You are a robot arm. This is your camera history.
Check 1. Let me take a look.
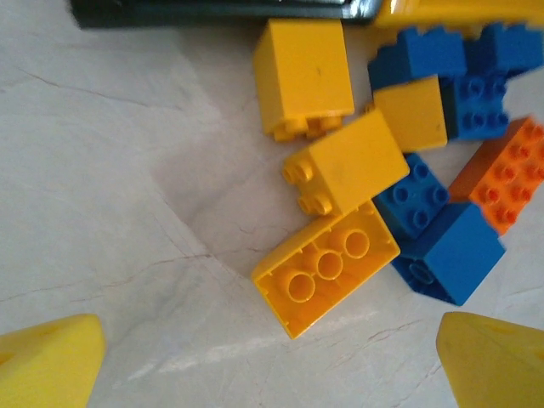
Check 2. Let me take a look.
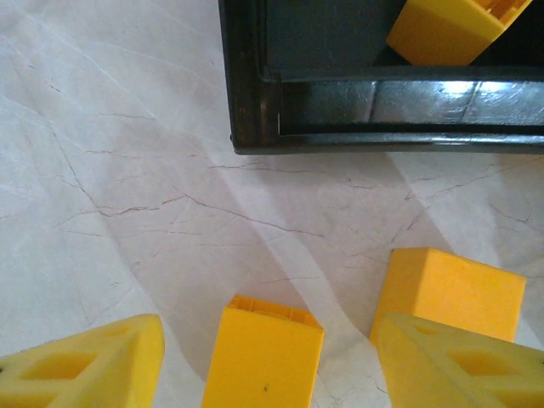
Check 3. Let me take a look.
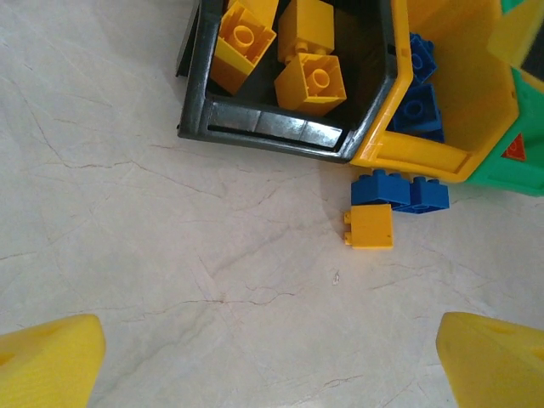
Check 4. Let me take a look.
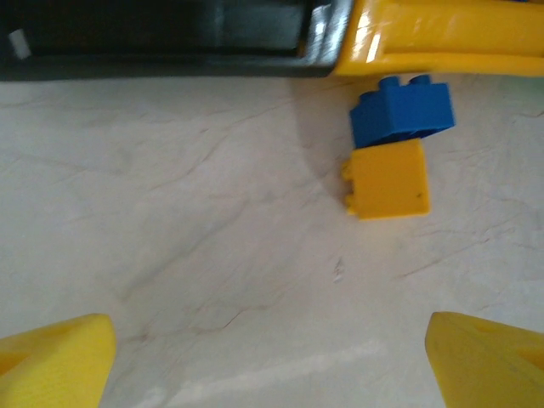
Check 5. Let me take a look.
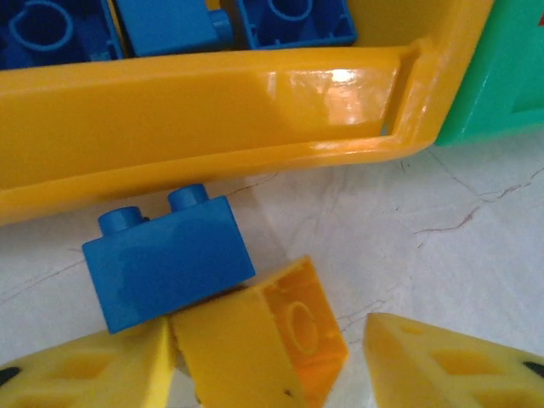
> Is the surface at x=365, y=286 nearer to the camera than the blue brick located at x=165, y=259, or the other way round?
The blue brick located at x=165, y=259
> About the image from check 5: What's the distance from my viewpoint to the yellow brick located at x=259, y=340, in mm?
73 mm
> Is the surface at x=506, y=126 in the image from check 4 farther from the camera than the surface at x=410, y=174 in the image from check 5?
Yes
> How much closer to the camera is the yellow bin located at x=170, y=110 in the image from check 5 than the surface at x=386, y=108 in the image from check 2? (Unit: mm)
37 mm
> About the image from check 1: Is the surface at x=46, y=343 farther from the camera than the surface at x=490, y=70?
No
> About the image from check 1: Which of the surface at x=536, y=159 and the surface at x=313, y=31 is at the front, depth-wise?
The surface at x=313, y=31
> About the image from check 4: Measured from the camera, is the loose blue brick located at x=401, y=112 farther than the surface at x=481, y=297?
No
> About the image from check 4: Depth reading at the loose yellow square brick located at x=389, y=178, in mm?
139 mm
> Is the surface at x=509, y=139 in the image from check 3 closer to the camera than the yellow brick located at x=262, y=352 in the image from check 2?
No
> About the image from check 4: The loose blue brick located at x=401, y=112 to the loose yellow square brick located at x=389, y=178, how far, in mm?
27 mm
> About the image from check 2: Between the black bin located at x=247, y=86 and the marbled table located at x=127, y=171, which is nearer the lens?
The black bin
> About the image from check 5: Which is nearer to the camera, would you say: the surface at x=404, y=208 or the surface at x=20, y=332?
The surface at x=20, y=332
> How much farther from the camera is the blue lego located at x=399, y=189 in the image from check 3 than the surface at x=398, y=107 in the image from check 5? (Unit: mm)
172 mm
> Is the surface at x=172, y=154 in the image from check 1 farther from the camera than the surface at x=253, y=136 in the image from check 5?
Yes
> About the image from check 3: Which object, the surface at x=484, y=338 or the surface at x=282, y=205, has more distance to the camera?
The surface at x=282, y=205
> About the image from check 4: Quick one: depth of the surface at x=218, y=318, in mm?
141 mm
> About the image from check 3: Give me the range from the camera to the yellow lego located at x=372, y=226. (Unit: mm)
242 mm
